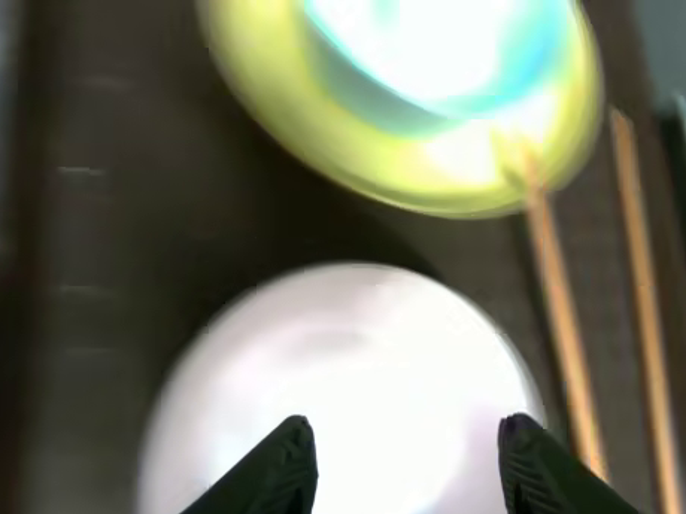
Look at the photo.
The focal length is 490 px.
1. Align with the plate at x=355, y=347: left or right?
Left.
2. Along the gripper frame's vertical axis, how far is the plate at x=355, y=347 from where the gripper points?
0.035 m down.
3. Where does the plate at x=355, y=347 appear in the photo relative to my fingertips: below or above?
Above.
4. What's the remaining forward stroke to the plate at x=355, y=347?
0.081 m.
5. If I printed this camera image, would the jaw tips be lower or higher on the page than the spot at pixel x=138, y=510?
Higher.
